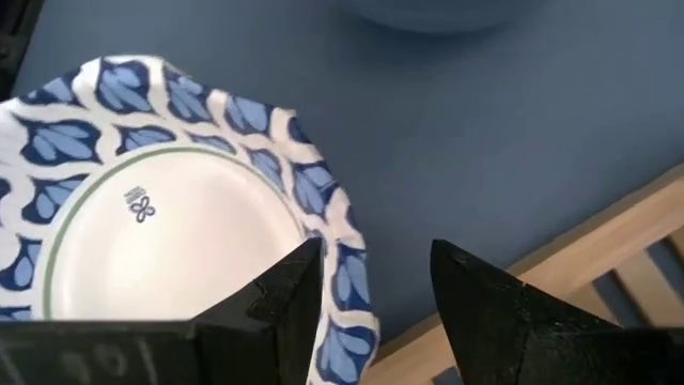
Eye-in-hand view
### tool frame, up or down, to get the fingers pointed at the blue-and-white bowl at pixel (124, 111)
up

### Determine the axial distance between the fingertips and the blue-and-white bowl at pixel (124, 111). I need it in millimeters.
approx. 38 millimeters

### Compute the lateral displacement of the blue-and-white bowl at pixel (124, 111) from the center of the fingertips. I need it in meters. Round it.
0.09 meters left

